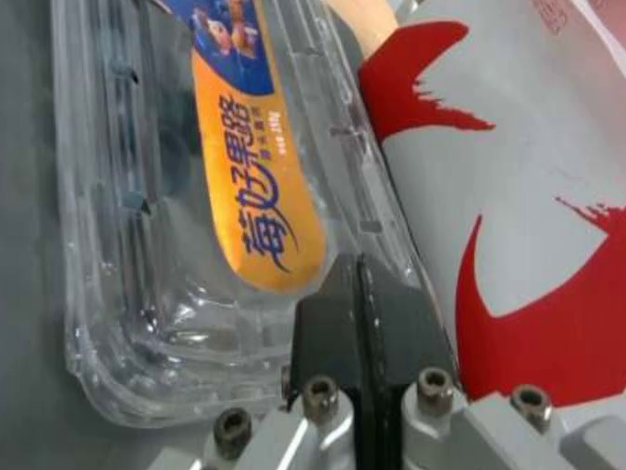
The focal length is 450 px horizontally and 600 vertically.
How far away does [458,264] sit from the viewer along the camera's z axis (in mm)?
313

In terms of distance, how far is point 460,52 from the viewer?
341mm

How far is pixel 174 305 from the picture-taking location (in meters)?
0.151

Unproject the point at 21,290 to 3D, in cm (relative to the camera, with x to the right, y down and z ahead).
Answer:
(-7.1, 1.0, 11.0)

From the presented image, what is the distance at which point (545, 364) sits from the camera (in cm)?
26.4

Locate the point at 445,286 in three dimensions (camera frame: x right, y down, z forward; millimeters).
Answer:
(96, 28, 322)

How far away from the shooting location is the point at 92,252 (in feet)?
0.437

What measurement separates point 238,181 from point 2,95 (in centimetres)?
6.9

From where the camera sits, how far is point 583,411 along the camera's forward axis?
0.249 m

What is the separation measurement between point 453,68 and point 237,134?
238 mm

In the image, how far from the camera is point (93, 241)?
0.135 metres

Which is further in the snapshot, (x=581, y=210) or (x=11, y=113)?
(x=581, y=210)

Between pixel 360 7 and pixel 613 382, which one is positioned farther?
pixel 360 7

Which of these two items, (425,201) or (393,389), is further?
(425,201)

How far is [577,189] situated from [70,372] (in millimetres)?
270

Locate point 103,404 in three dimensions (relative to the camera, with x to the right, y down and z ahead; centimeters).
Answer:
(-5.6, 3.4, 11.9)

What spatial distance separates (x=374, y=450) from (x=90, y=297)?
85 millimetres

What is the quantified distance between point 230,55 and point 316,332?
0.315 feet

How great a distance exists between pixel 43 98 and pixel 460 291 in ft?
0.853

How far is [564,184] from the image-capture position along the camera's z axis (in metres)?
0.269

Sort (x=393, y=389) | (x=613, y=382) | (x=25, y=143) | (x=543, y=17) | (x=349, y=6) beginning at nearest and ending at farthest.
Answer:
(x=393, y=389) < (x=25, y=143) < (x=613, y=382) < (x=543, y=17) < (x=349, y=6)

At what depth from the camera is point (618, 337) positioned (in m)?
0.243

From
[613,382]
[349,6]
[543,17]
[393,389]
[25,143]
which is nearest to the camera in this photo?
[393,389]
